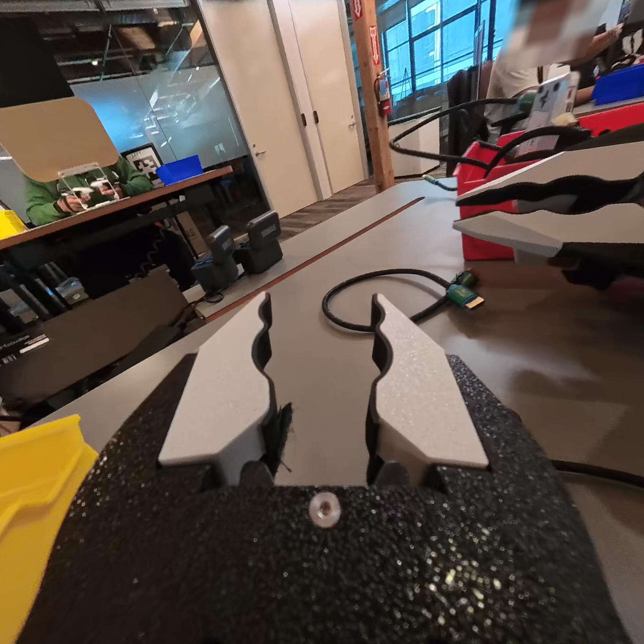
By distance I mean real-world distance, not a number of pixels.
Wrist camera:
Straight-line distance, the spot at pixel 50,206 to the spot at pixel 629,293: 88.6 inches.
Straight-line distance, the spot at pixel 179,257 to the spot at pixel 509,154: 78.2 inches.
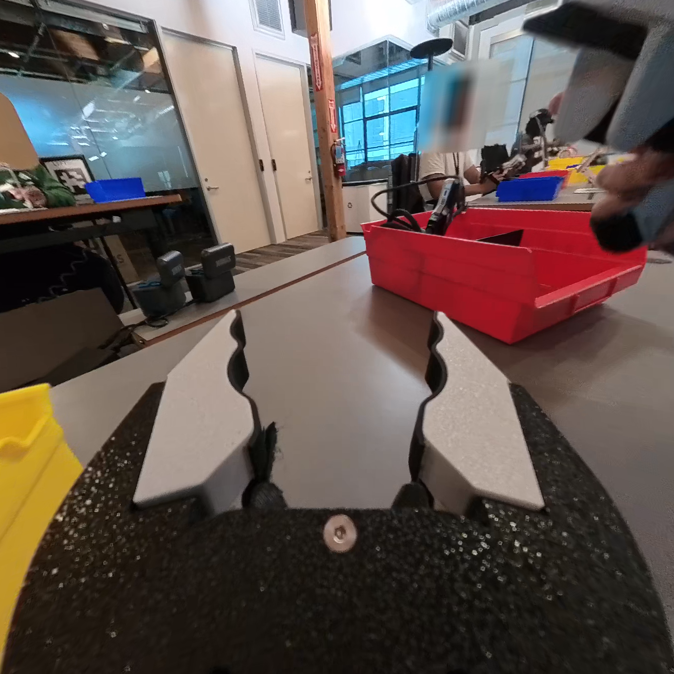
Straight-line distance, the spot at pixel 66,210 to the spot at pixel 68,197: 26.3 inches.
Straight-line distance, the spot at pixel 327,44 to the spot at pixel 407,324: 159.1 inches.
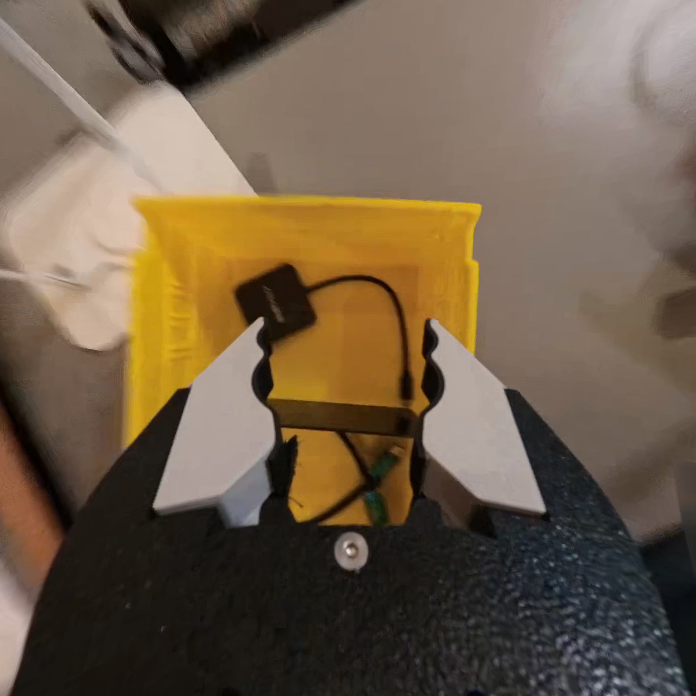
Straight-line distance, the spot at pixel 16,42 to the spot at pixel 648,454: 22.7 inches.
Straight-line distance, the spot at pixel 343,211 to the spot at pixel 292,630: 7.5 inches.
